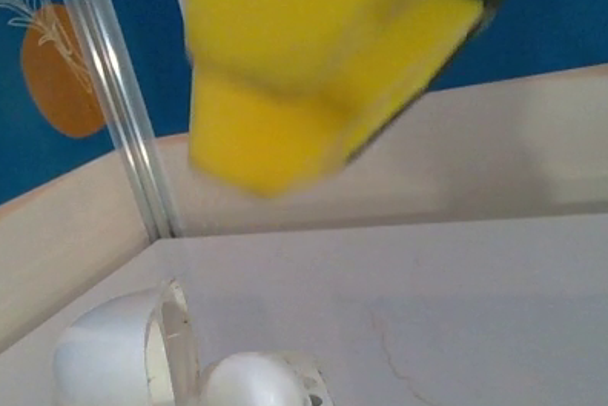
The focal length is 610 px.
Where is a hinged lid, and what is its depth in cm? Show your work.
Location: (126, 356)
Opposite edges: (57, 380), (197, 380)
Size in the image = 197 - 57 = 140 px
Real size: about 1.8 cm
Distance = focal length * real size / size in the image = 610 * 1.8 / 140 = 7.8 cm
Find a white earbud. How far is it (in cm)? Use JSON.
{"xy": [257, 402], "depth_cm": 7.3}
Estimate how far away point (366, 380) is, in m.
0.419
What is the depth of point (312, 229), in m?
0.780
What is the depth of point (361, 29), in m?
0.063
